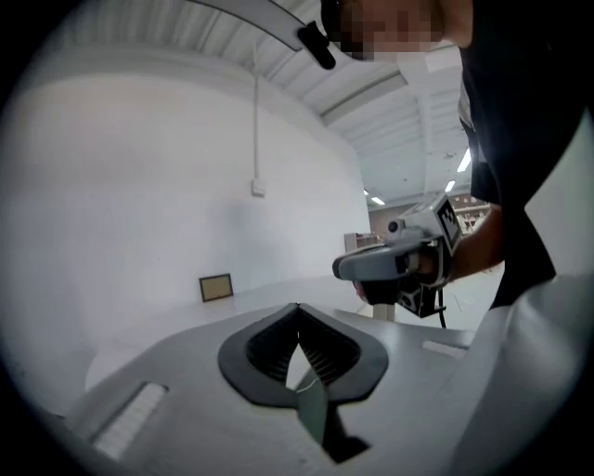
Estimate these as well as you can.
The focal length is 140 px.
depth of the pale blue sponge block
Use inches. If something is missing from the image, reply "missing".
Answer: missing
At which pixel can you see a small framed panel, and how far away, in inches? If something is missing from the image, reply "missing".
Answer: x=215, y=286, 24.3 inches
